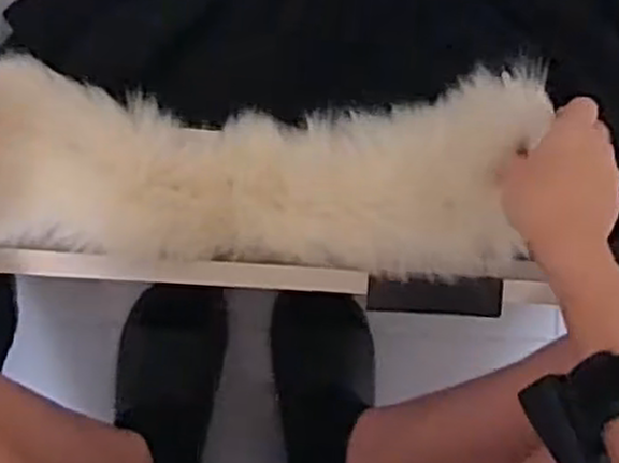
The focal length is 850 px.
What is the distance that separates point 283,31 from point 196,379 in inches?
14.29

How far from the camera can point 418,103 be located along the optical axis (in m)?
0.638

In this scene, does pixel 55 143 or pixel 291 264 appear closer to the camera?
pixel 55 143

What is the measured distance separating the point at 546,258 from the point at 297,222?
0.198 m

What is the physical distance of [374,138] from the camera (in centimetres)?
62.5

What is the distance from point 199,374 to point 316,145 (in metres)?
0.316

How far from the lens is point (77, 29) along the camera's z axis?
62.4 cm

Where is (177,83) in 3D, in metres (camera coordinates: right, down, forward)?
(-0.099, -0.111, 0.641)

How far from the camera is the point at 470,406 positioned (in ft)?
2.229

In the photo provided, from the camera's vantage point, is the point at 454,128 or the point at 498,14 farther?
the point at 498,14

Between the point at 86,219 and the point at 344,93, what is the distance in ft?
0.704

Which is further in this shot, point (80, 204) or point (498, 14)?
point (498, 14)

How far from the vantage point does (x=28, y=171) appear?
0.578 meters

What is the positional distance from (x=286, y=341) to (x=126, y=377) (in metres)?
0.161

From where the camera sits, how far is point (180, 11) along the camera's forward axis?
0.649 metres

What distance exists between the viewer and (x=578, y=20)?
67.9 cm

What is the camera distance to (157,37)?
642mm

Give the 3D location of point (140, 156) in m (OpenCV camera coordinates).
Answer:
(-0.117, -0.052, 0.589)

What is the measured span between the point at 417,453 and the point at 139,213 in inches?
11.65

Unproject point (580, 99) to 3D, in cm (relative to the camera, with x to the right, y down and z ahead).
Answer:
(18.2, -8.9, 56.9)

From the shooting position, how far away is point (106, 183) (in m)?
0.595
